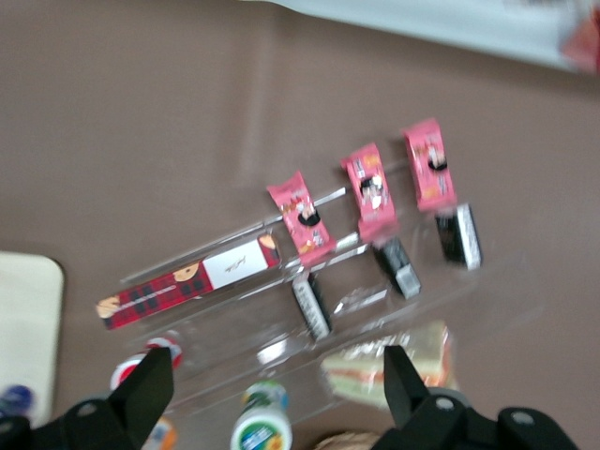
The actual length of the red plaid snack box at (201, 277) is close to 23.5 centimetres.
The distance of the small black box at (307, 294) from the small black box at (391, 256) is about 11.1 centimetres.
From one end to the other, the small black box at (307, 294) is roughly 8.0 centimetres.
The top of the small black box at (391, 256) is 14.4 centimetres above the table.
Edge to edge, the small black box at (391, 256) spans 3.1 centimetres.
